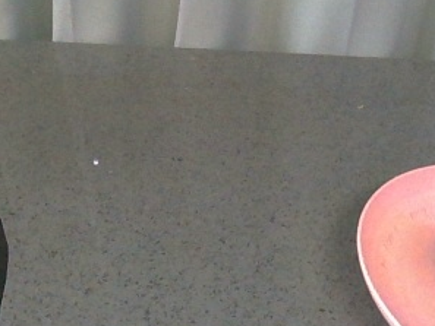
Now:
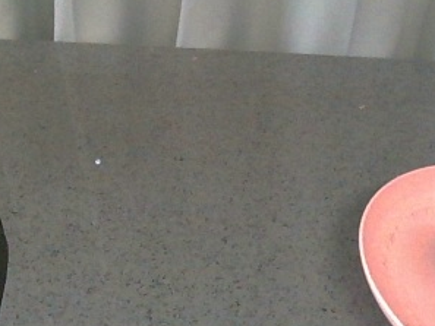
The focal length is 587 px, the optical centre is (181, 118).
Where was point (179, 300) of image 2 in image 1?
[177, 301]
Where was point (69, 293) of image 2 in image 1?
[67, 294]
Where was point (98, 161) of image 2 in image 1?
[96, 162]
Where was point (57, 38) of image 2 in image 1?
[56, 39]
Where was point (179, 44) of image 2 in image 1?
[177, 44]
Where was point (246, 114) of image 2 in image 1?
[245, 114]
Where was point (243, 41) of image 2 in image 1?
[242, 41]
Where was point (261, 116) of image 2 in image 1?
[259, 116]
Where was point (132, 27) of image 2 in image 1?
[131, 27]
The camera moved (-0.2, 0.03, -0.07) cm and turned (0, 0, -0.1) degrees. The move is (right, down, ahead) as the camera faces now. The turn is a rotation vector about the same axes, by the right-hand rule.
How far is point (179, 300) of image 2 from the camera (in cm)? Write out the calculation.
Match in image 1: (177, 301)
Lens distortion: small
With the camera's turn undone = (177, 301) rotated by (0, 0, 0.1) degrees = (177, 301)
Disparity in x = 177 - 179 = -2 px, too small to triangulate
Depth by eye ≈ 39.3 cm
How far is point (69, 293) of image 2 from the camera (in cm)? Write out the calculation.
Match in image 1: (67, 294)
Lens distortion: small
With the camera's turn undone = (67, 294) rotated by (0, 0, 0.1) degrees = (67, 294)
Disparity in x = 67 - 69 = -2 px, too small to triangulate
Depth by eye ≈ 39.8 cm
